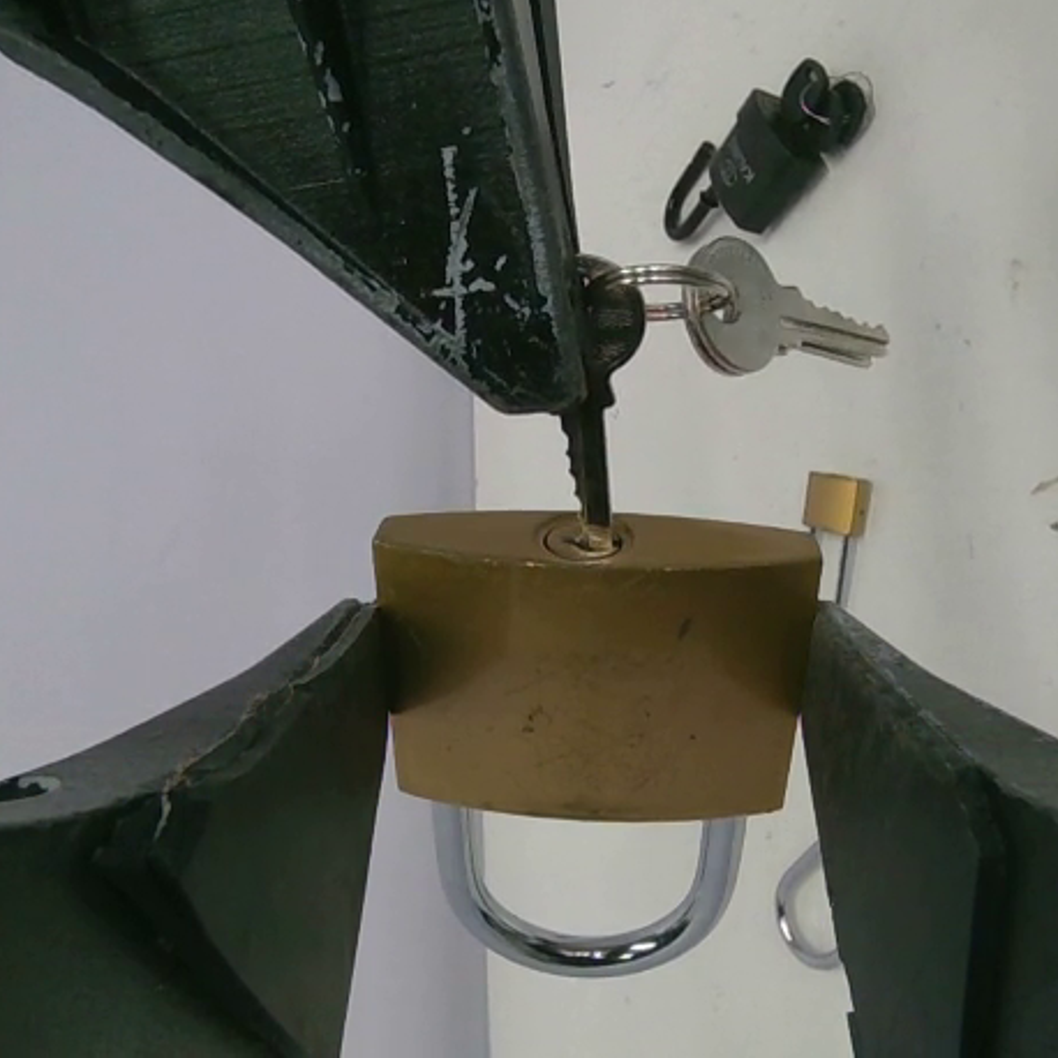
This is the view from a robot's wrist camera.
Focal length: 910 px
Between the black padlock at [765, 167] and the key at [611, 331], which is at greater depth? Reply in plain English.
Of the black padlock at [765, 167] and the key at [611, 331], the one sitting further away is the black padlock.
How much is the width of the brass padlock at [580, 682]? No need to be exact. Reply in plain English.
To grasp the brass padlock at [580, 682], the gripper must open about 62 mm.
